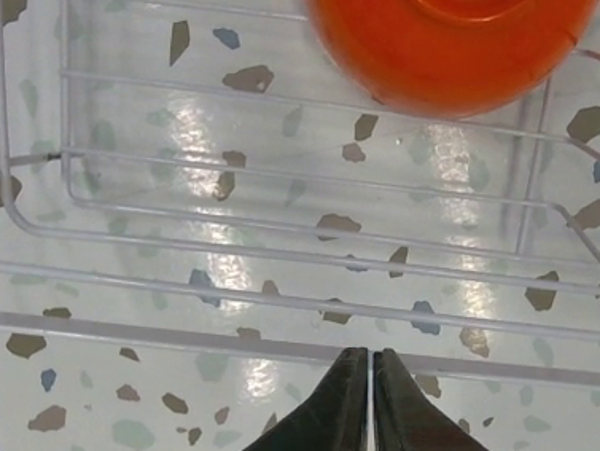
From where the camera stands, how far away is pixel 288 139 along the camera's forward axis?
27.8cm

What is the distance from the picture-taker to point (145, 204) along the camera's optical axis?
28.9cm

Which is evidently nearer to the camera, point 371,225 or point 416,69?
point 416,69

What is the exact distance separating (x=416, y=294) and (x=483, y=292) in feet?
0.103

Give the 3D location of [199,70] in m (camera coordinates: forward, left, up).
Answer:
(0.276, 0.041, 0.064)

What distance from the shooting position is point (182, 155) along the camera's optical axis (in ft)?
0.929

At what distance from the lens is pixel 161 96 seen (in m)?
0.279

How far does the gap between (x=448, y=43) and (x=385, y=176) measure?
0.091 metres

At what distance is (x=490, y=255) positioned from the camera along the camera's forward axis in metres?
0.279

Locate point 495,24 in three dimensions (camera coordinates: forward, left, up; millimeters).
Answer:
(186, -58, 60)

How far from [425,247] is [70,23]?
17.6cm

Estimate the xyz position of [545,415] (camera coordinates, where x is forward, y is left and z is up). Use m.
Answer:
(0.292, -0.121, -0.094)

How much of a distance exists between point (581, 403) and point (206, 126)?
221mm

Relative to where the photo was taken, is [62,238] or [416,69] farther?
[62,238]

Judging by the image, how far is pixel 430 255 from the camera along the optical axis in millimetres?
282

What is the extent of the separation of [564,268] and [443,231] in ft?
0.197

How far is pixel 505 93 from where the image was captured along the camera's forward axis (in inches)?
8.43

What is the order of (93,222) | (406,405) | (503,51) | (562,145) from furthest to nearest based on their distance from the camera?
(93,222) > (562,145) > (503,51) > (406,405)

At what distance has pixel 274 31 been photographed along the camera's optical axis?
27.0 cm

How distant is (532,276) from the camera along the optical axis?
28.0cm

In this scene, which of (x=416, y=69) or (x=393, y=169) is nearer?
(x=416, y=69)

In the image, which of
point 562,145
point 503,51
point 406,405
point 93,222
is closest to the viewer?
point 406,405

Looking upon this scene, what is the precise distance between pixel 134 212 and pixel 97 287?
40mm
